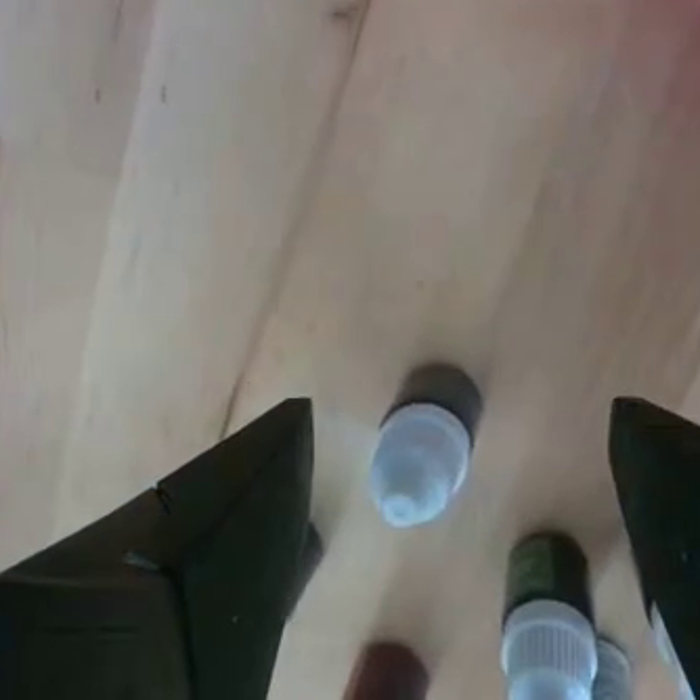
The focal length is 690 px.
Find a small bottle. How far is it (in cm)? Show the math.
Location: (426, 436)
Opposite edges: (380, 435), (468, 457)
Apparent size = √((468 − 380)² + (457 − 435)²) = 91 px
Actual size ≈ 1.6 cm
Depth = focal length × actual size / apparent size = 690 × 1.6 / 91 = 12.1 cm
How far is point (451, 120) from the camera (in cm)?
13.9
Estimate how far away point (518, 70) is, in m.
0.135
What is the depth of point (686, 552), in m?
0.086
